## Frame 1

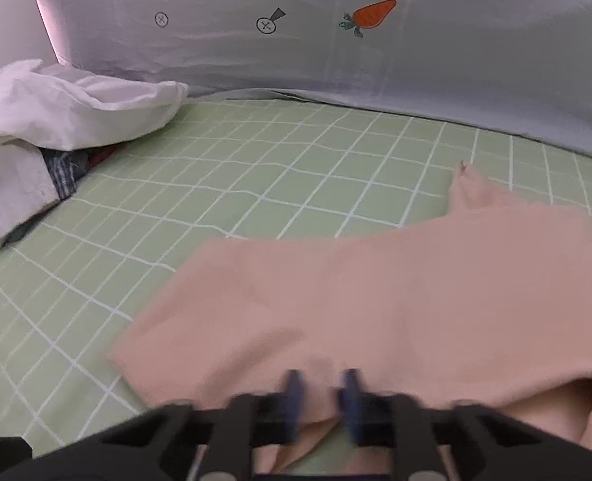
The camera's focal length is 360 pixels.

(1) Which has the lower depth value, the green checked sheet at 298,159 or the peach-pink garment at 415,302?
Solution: the peach-pink garment
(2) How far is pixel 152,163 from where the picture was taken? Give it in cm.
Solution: 39.2 cm
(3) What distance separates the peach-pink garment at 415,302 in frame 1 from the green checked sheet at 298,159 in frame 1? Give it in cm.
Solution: 20.6 cm
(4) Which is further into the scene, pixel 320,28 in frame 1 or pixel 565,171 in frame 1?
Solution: pixel 320,28 in frame 1
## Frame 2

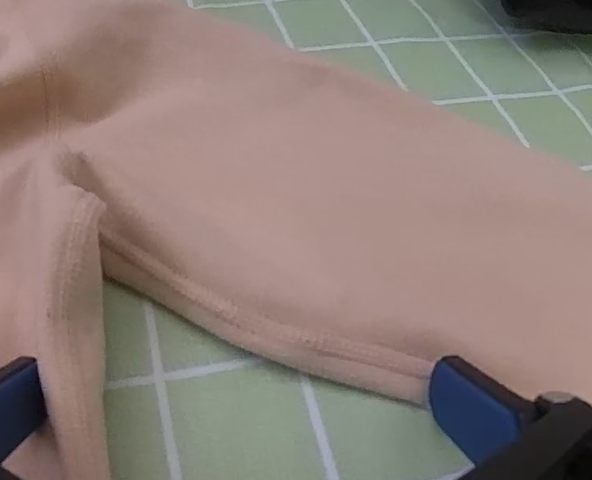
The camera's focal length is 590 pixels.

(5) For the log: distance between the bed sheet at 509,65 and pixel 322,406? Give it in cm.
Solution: 19.1 cm
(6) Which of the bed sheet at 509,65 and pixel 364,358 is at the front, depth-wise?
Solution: pixel 364,358
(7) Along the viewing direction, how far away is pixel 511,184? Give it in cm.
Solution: 20.1 cm
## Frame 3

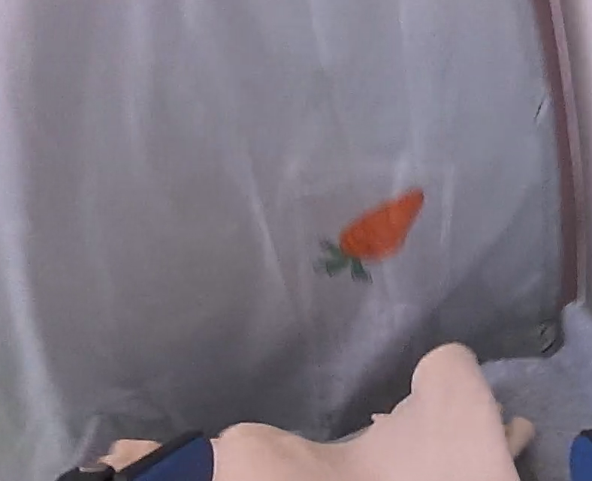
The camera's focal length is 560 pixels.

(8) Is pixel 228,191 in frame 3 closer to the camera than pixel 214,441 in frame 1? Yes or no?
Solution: no
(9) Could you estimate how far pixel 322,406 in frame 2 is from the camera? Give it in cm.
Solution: 15.3 cm
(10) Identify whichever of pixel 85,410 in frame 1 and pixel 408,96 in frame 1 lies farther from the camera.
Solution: pixel 408,96 in frame 1
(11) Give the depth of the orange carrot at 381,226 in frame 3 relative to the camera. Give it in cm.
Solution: 28.0 cm
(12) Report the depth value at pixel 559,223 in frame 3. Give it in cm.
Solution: 27.7 cm
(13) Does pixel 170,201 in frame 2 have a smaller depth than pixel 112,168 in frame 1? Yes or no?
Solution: yes
